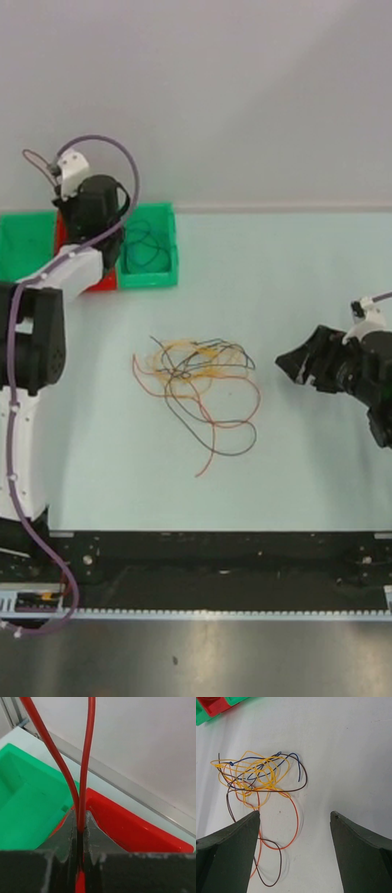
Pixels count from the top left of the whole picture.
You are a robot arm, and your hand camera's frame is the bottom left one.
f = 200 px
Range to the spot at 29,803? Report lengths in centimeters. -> 28.6
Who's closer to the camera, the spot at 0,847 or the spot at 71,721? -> spot at 0,847
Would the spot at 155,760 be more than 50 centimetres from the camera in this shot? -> no
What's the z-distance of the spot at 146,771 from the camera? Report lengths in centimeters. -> 29.7
